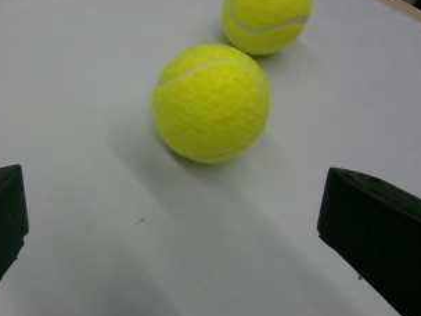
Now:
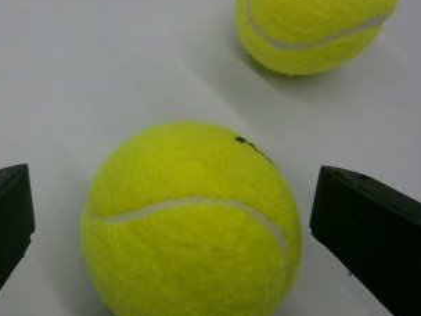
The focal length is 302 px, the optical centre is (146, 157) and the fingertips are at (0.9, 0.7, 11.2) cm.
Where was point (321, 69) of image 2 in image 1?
[273, 50]
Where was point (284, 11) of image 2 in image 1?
[252, 9]
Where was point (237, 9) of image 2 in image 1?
[223, 11]
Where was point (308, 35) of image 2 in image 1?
[265, 23]
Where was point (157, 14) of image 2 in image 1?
[169, 16]
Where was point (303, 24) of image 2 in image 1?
[263, 16]
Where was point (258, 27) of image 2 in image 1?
[237, 20]
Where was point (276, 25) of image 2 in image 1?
[248, 18]
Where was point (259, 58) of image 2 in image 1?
[236, 42]
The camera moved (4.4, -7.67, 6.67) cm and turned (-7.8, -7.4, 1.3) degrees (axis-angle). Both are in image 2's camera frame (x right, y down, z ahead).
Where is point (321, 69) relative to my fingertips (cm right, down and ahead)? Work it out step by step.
Match in image 1: (273, 50)
Lens distortion: small
Corrected for the turn = (273, 50) rotated by (7.8, 7.4, -1.3) degrees = (329, -12)
Parallax in y = -12 − 69 = -81 px
Pixels from centre = -12 − 157 = -169 px
Depth = (focal length × move down − pixels from centre × move ahead) / parallax = (302 × (-7.67) − (-169) × 6.67) / (-81) = (-2316.34 − (-1127.23)) / (-81) = -1189.11 / (-81) = 14.7 cm
Right of the camera = (x − centre x) × depth / focal length = (321 − 146) × 14.7 / 302 = 8.5 cm
Down from the camera = (y − centre y) × depth / focal length = (69 − 157) × 14.7 / 302 = -4.3 cm
From the fingertips = (right, down, depth) − fingertips = (8.5, -4.3, 14.7) − (0.9, 0.7, 11.2) = (7.6, -5.0, 3.5) cm
Between the fingers? no
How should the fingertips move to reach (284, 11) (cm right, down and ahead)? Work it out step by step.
Match in image 1: (252, 9)
Lens distortion: small
Corrected for the turn = (252, 9) rotated by (7.8, 7.4, -1.3) degrees = (305, -60)
Parallax in y = -60 − 11 = -71 px
Pixels from centre = -60 − 157 = -217 px
Depth = (focal length × move down − pixels from centre × move ahead) / parallax = (302 × (-7.67) − (-217) × 6.67) / (-71) = (-2316.34 − (-1447.39)) / (-71) = -868.95 / (-71) = 12.2 cm
Right of the camera = (x − centre x) × depth / focal length = (284 − 146) × 12.2 / 302 = 5.6 cm
Down from the camera = (y − centre y) × depth / focal length = (11 − 157) × 12.2 / 302 = -5.9 cm
From the fingertips = (right, down, depth) − fingertips = (5.6, -5.9, 12.2) − (0.9, 0.7, 11.2) = (4.7, -6.6, 1.0) cm
Between the fingers? no
